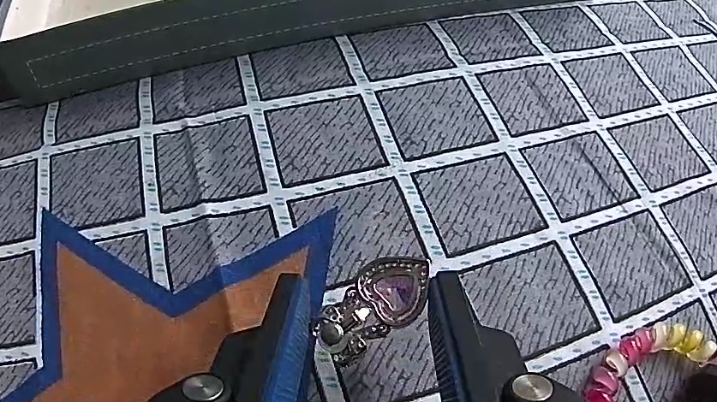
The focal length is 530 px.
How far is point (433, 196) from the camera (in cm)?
17.7
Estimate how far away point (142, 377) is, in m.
0.132
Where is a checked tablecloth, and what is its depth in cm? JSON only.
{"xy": [535, 150], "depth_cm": 19.2}
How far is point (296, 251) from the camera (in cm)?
16.2
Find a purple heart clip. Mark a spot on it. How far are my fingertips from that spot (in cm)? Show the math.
Where the fingertips would meet: pixel (368, 290), depth ~ 13.1 cm
Purple heart clip: pixel (377, 308), depth ~ 12.8 cm
Ahead = object depth - fingertip depth = 12.8 - 13.1 = -0.3 cm
Right of the fingertips ~ 0.2 cm
Down from the fingertips ~ 0.4 cm
Distance = sqrt(ahead**2 + right**2 + down**2) = sqrt((-0.3)**2 + 0.2**2 + 0.4**2) = 0.5 cm
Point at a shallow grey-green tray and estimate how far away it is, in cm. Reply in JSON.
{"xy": [295, 8], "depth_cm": 20.6}
